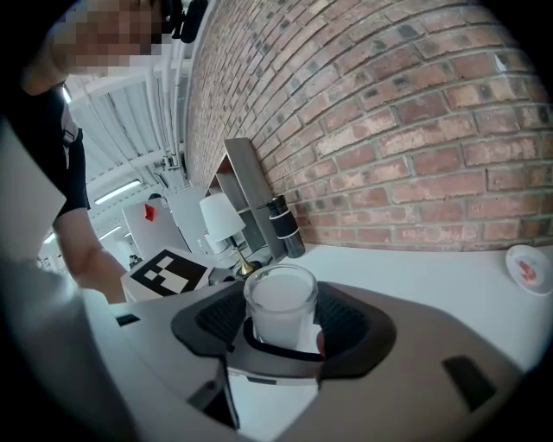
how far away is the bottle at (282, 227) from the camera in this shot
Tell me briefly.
Measured from the camera, the bottle at (282, 227) is 0.478 m away.
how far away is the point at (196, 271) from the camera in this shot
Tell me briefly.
Measured from the camera, the point at (196, 271) is 0.100 m away.
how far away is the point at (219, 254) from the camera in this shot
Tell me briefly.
Measured from the camera, the point at (219, 254) is 1.020 m away.
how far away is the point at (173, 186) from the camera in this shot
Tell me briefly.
Measured from the camera, the point at (173, 186) is 3.131 m away.
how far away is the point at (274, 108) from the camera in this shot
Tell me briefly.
Measured from the camera, the point at (274, 108) is 0.394 m away.
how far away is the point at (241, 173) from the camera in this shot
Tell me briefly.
Measured from the camera, the point at (241, 173) is 0.537 m away.
